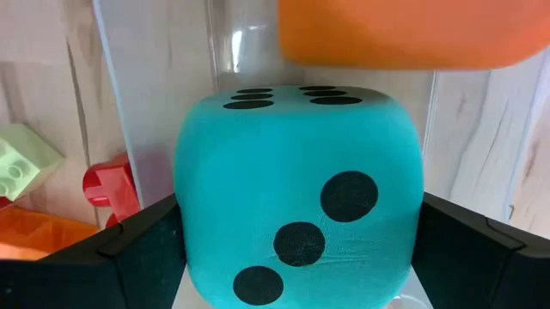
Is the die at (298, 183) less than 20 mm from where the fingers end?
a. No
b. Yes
a. No
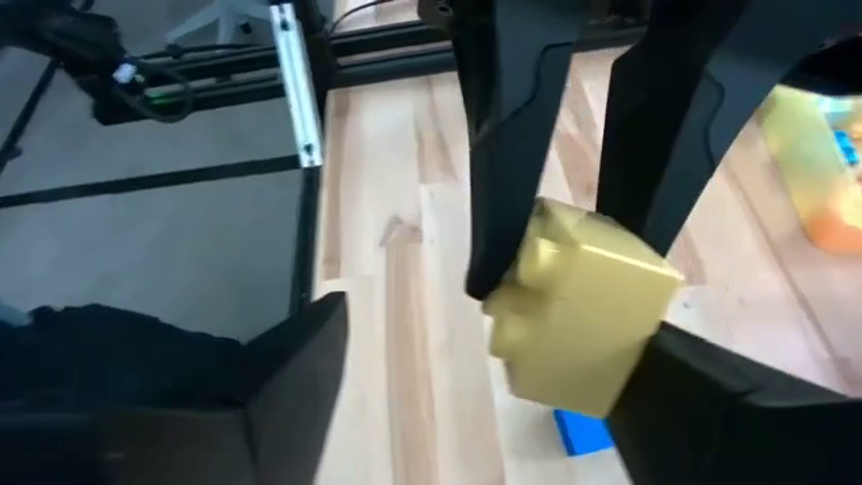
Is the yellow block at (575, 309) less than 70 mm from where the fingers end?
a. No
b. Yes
b. Yes
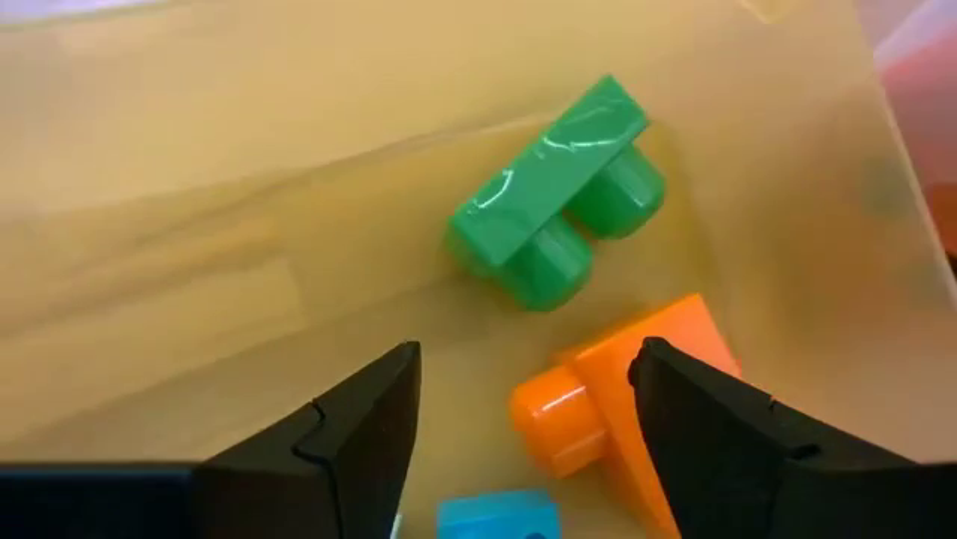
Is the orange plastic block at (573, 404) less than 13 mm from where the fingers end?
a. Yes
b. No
b. No
